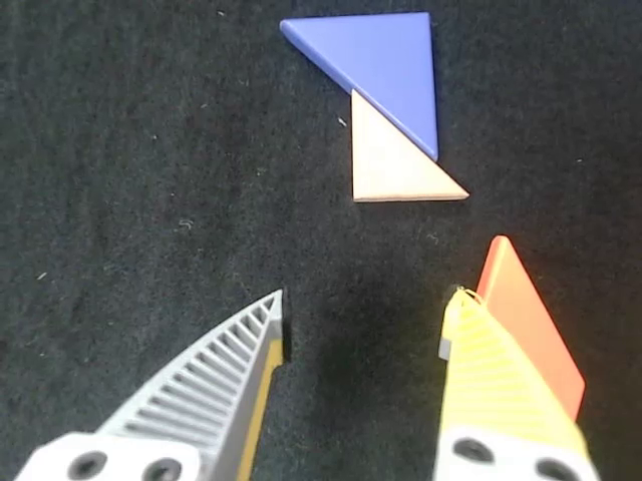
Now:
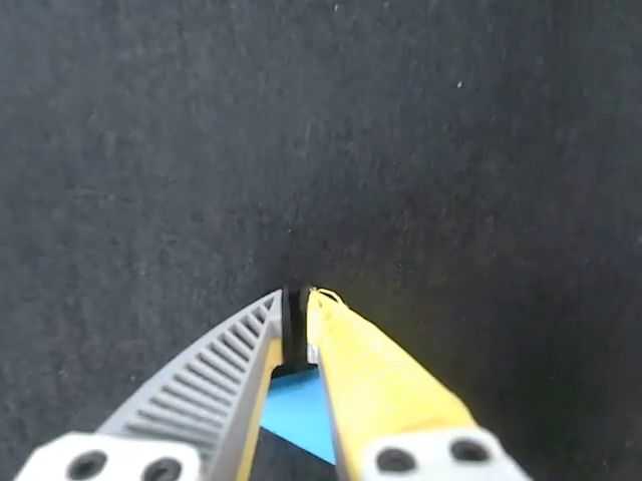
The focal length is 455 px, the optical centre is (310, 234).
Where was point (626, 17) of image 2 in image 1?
out of view
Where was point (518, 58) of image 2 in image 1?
out of view
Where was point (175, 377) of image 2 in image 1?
on the gripper
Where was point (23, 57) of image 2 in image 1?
out of view
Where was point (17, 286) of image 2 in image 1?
out of view
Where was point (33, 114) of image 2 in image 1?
out of view
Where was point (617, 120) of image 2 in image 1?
out of view
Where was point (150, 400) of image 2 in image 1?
on the gripper
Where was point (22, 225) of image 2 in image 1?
out of view
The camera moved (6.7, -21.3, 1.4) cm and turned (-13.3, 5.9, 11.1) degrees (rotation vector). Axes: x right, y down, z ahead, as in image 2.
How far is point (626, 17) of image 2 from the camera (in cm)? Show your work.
In image 1: out of view, so can't triangulate
Estimated depth ≈ 10.8 cm
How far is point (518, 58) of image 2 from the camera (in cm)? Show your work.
In image 1: out of view, so can't triangulate
Estimated depth ≈ 10.9 cm
